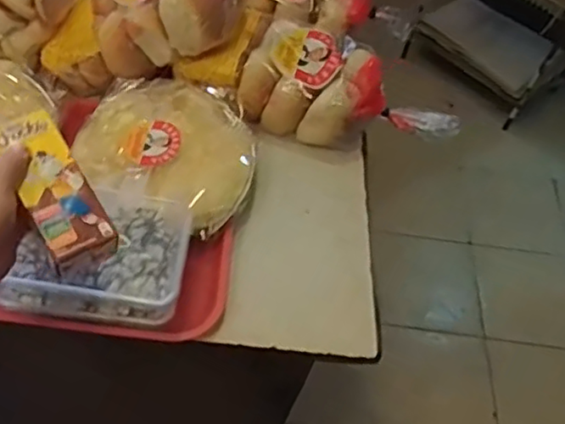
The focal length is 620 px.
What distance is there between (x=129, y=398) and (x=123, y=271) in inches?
33.71

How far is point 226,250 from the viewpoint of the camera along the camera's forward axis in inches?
25.99

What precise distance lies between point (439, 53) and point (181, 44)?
179.6 centimetres

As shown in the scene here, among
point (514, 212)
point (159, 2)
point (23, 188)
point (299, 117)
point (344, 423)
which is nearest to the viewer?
point (23, 188)

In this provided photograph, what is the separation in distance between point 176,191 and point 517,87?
177.3 cm

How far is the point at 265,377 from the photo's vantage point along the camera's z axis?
140.4 cm

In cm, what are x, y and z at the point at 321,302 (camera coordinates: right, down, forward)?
(4.0, 9.7, 66.4)

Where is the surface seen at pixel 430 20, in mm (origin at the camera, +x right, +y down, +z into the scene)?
(529, -689, 2329)

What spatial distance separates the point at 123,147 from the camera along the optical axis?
2.219 feet

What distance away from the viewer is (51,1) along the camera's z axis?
716mm

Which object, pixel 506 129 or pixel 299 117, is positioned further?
pixel 506 129

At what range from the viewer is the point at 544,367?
1574 mm

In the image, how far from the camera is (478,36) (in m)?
2.264

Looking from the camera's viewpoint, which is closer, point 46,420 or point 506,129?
point 46,420

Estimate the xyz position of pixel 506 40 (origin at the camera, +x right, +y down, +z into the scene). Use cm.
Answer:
(75.5, -58.1, 221.1)

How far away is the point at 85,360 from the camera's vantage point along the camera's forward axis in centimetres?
128.6

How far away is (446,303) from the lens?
1694mm

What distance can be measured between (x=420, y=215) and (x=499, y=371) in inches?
20.28

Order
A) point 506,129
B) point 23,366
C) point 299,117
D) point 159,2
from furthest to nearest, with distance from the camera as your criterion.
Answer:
point 506,129, point 23,366, point 299,117, point 159,2

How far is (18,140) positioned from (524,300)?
1634 millimetres

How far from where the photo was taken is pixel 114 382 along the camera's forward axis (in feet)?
4.288

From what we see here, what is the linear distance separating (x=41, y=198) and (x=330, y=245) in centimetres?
34.4

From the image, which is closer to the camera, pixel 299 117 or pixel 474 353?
pixel 299 117
